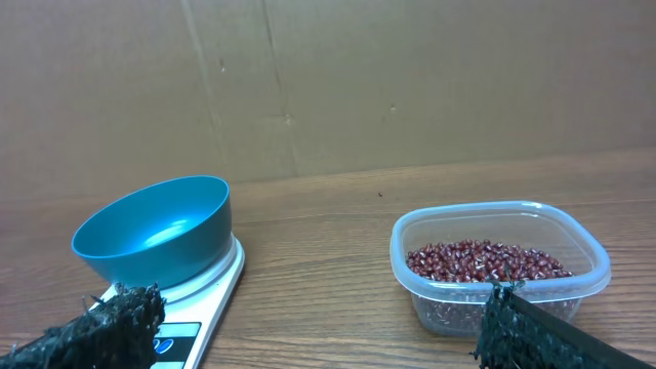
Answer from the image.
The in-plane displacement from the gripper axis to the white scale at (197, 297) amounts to 14 cm left and 18 cm down.
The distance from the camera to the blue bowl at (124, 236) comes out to 41 cm.
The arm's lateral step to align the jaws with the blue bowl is 25 cm left.
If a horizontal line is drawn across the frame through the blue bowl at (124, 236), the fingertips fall below it.
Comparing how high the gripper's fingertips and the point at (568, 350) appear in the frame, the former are higher.
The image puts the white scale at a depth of 35 cm.
